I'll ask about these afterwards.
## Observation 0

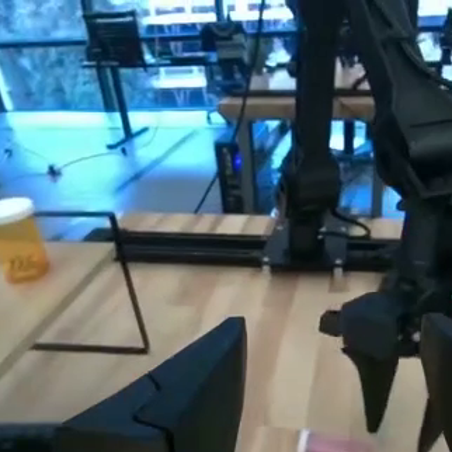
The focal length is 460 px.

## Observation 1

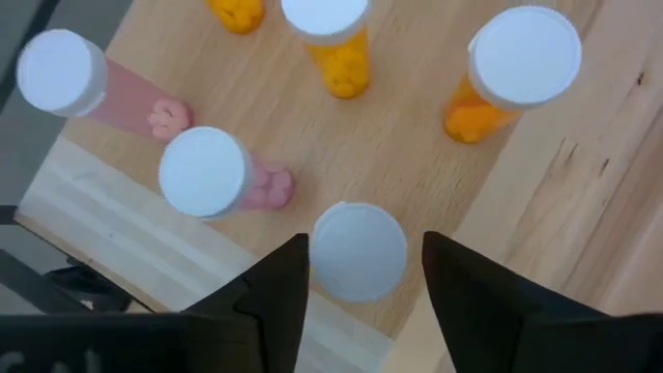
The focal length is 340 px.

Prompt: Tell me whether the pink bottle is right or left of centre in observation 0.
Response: Right.

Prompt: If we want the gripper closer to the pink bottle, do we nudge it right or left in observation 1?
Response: Left.

